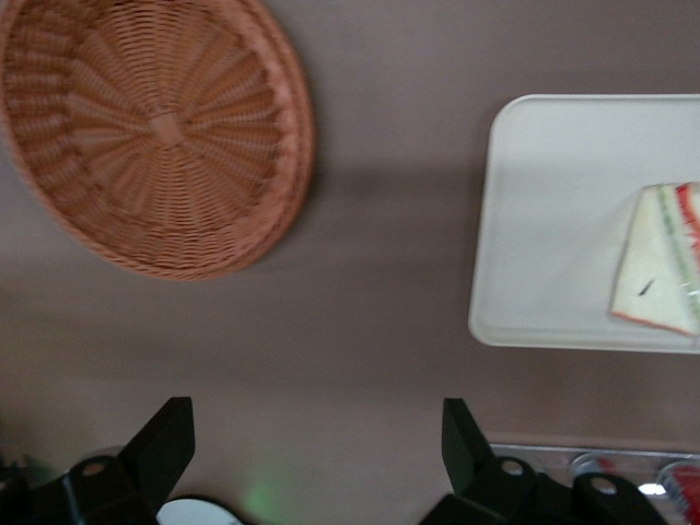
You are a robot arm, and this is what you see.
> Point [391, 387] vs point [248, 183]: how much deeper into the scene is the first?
~9.7 cm
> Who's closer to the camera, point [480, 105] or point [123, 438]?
Point [480, 105]
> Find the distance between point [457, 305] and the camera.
~47.9 cm
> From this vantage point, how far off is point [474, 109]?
~39.9 cm
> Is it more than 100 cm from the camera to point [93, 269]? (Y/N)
N
